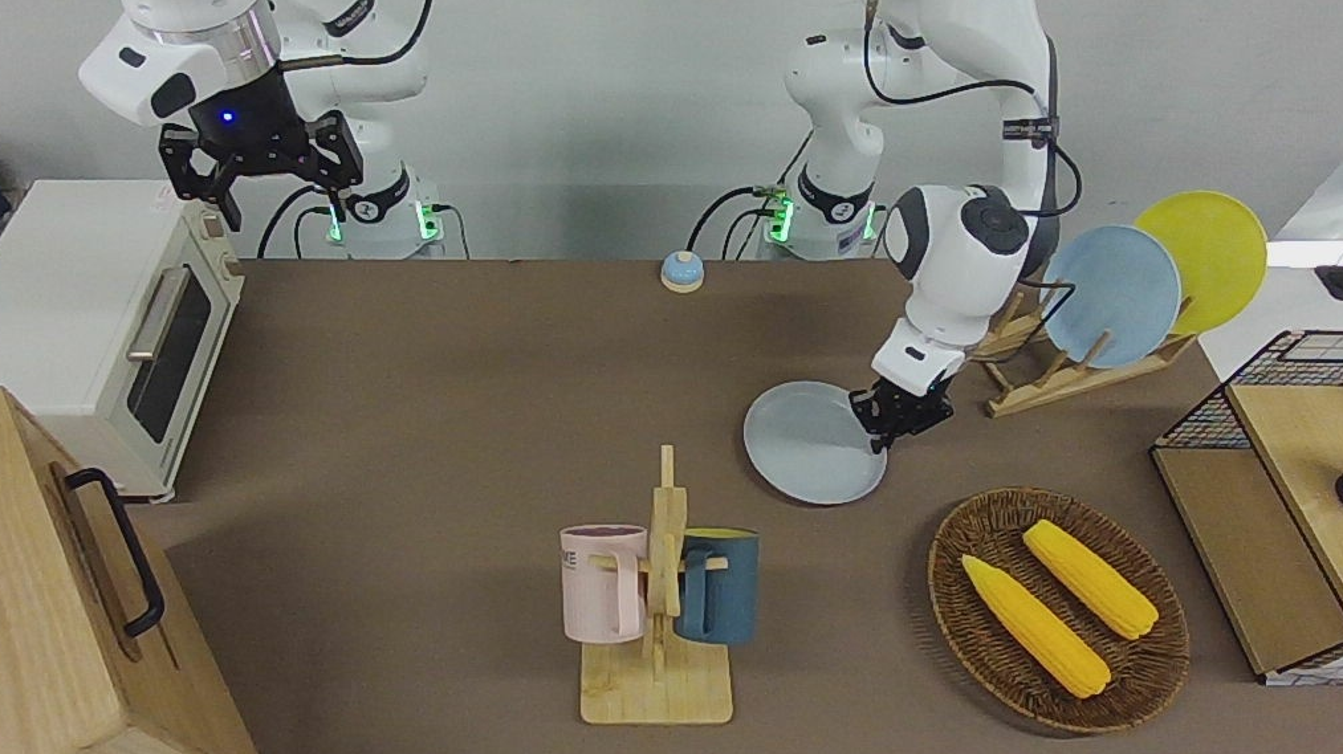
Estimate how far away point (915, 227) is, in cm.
85.5
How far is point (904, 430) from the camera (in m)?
1.014
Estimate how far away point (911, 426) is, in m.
1.015
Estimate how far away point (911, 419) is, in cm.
99.0
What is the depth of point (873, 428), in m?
1.008
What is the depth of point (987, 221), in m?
0.787
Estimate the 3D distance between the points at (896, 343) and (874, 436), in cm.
19.0
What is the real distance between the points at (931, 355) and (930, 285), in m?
0.077
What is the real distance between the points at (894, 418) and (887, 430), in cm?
2.9
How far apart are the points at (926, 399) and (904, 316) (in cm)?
10.7
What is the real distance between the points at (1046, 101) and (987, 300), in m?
0.230
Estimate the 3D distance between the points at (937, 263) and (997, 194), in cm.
13.3
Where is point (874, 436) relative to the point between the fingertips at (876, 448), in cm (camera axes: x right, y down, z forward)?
-1.1, -1.6, -2.5
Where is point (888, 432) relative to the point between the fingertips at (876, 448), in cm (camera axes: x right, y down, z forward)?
0.1, -2.2, -4.3
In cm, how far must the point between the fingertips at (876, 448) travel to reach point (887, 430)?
5.3
